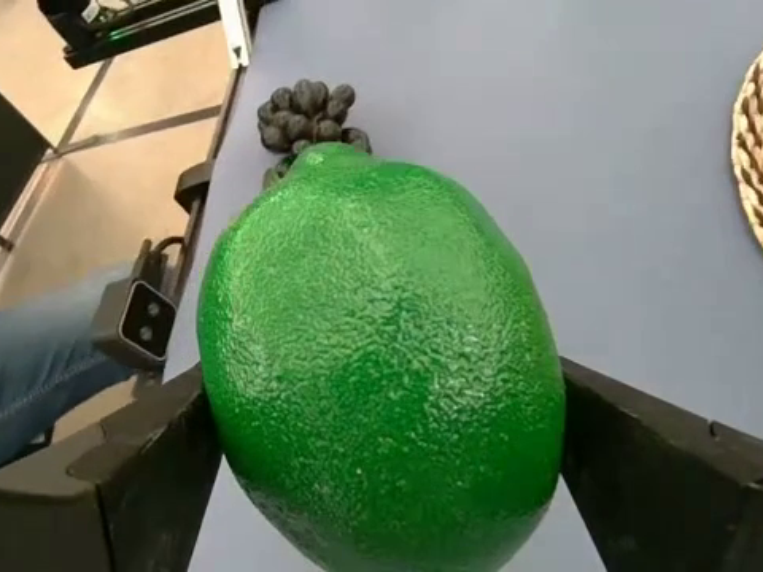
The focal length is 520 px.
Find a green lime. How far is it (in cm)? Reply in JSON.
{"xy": [375, 358], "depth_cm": 7.7}
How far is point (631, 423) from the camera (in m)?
0.075
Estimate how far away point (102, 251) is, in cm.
184.2
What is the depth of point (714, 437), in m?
0.068
